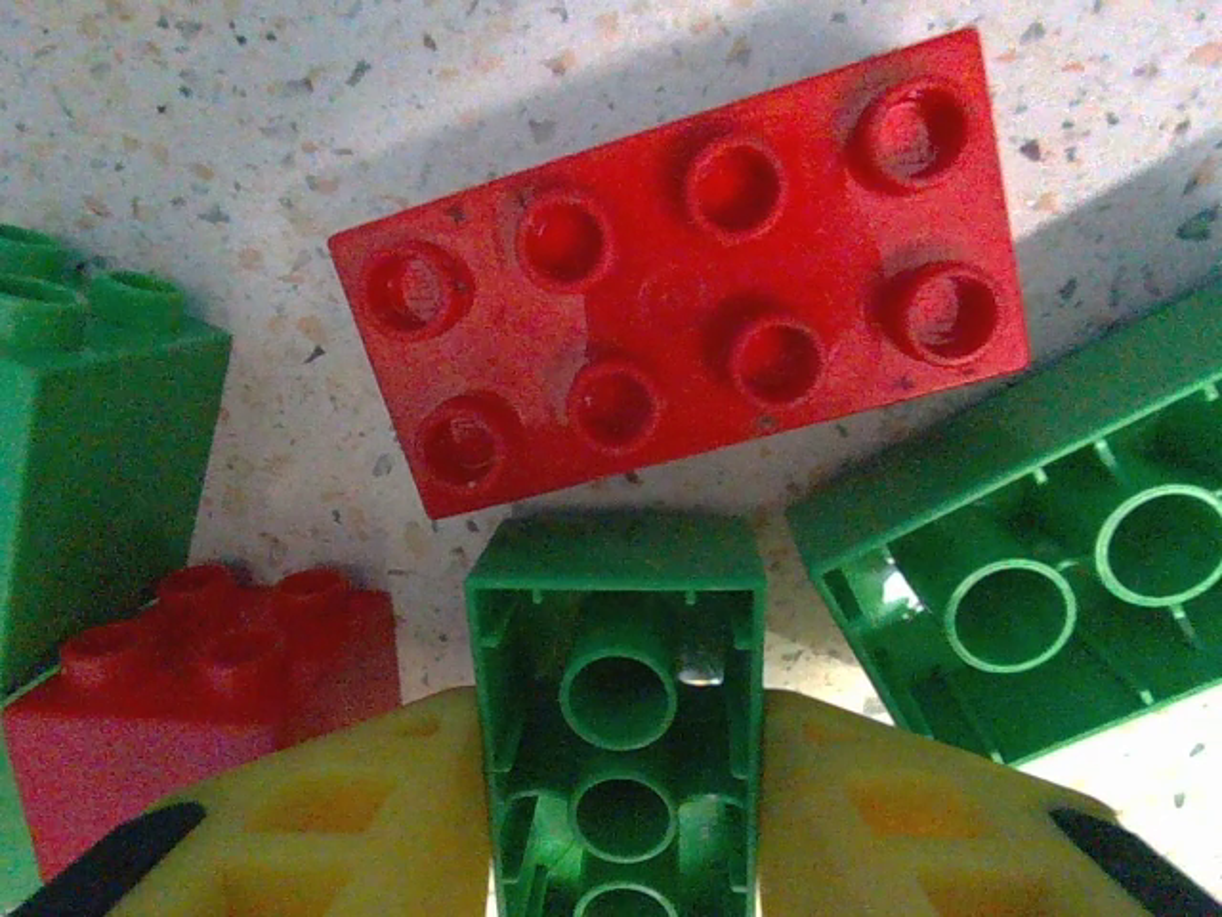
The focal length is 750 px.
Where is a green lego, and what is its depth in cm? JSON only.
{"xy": [617, 621], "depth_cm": 8.3}
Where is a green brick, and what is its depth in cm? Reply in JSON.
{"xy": [111, 377], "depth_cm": 7.7}
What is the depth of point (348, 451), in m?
0.100
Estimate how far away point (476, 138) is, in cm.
8.8
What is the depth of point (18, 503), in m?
0.071
